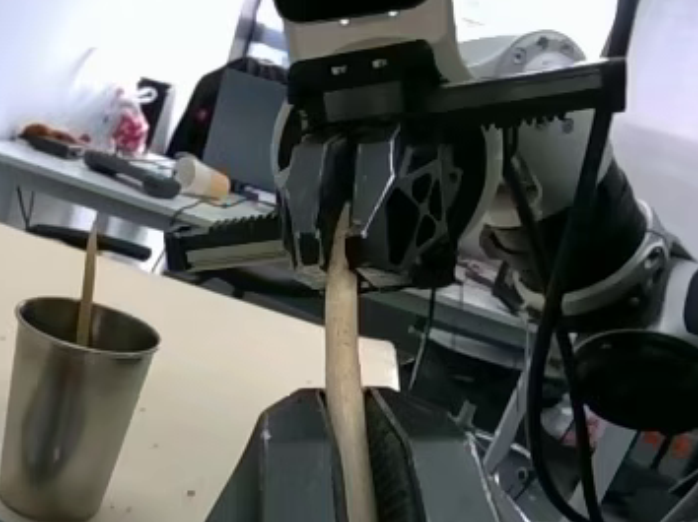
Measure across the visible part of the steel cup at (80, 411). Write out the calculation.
Physical size ≈ 5.3 cm
Opposite edges: (8, 404), (132, 417)
Apparent size = sqrt((132 - 8)^2 + (417 - 404)^2) = 125 px
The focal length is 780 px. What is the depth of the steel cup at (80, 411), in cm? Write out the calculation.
Distance = focal length * physical size / apparent size = 780 * 5.3 / 125 = 33.1 cm
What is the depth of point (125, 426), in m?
0.358
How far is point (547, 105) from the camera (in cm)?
18.7
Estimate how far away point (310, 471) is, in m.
0.073
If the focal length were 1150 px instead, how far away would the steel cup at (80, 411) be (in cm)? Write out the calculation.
Distance = focal length * physical size / apparent size = 1150 * 5.3 / 125 = 48.8 cm
